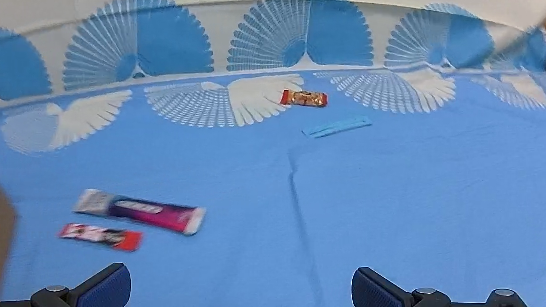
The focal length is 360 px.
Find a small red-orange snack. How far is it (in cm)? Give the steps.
Position in the image: (303, 98)
Edges: (280, 97), (327, 100)
Span in pixels = √((327 - 280)² + (100 - 97)²) = 47 px
Actual span ≈ 7.4 cm
Depth = focal length × actual span / span in pixels = 360 × 7.4 / 47 = 56.7 cm
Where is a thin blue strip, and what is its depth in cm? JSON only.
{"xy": [336, 126], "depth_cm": 49.3}
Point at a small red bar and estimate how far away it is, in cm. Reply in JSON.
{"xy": [100, 236], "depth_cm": 36.9}
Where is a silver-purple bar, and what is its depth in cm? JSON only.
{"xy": [140, 209], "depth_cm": 39.3}
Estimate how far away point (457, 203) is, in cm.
36.6
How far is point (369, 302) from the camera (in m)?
0.114
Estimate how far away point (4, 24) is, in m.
0.499
